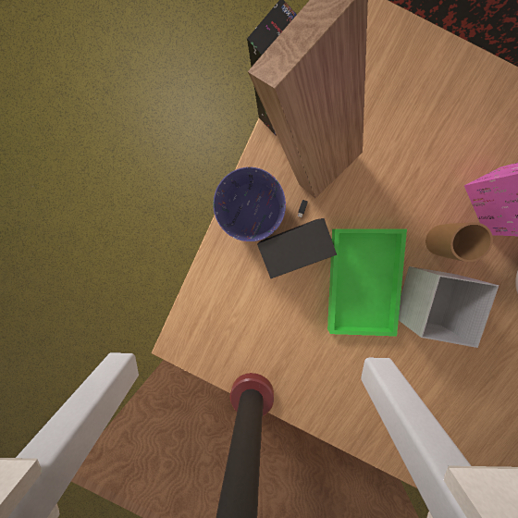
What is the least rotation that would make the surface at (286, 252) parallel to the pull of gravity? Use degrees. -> 90 deg
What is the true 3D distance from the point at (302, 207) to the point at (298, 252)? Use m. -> 0.101 m
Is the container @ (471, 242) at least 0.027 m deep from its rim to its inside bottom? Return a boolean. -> true
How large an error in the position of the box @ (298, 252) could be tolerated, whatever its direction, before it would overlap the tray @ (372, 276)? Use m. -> 0.009 m
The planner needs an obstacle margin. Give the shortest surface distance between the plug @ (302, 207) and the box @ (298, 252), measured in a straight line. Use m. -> 0.012 m
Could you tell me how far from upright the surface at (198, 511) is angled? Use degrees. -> 0 deg
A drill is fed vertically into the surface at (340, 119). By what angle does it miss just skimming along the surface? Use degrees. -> 28 deg
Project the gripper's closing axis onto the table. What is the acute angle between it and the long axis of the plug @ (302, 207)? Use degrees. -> 74 deg
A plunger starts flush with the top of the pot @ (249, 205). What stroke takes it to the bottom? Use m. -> 0.079 m
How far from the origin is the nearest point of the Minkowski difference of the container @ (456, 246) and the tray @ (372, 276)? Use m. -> 0.044 m
